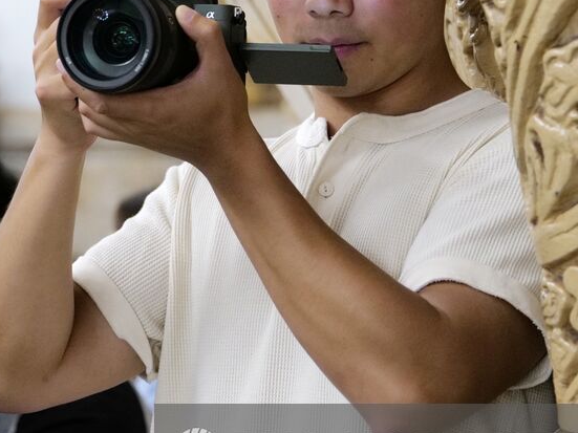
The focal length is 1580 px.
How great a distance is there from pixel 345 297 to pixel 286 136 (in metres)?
0.34

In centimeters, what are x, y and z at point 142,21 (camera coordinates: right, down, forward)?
(-11, -14, 113)

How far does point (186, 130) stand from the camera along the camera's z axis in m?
1.16

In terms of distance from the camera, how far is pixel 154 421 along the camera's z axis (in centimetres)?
139

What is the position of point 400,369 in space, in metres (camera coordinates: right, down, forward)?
(0.08, 0.11, 1.18)

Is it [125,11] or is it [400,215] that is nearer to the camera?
[125,11]

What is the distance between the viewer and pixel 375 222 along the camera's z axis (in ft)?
4.39

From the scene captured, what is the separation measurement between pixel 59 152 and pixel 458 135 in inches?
13.6

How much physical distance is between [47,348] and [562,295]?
1.43ft

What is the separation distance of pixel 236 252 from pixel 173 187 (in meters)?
0.12

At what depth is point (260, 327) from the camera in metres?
1.35

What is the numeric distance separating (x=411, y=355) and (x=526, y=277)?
0.54ft

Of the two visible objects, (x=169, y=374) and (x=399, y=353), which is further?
(x=169, y=374)

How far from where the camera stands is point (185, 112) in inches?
45.3

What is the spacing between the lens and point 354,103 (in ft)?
4.57

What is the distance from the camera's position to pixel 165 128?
1157 millimetres

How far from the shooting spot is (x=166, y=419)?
137cm

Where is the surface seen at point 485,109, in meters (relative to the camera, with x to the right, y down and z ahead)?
(0.17, -0.09, 1.39)

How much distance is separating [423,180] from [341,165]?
8cm

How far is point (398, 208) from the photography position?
1.34m
